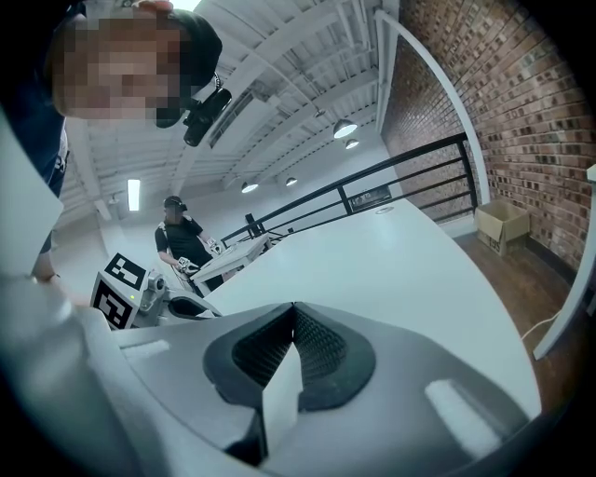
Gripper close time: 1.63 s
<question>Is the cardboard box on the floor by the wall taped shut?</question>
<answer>No, its top is open.</answer>
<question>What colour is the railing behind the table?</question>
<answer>The railing is black.</answer>
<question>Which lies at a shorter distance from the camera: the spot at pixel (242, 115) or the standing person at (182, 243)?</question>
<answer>the standing person at (182, 243)</answer>
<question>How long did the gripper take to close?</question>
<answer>1.63 s</answer>
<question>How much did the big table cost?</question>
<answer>I can't tell the table's price from a photo.</answer>
